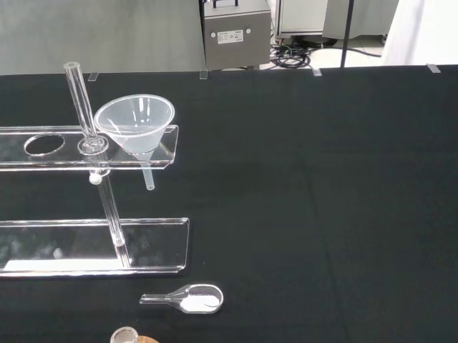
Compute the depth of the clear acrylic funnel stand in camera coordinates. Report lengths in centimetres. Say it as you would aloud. Sixty-four centimetres.
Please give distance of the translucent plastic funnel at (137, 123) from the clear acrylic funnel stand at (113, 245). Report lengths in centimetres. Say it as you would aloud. Twenty-one centimetres.
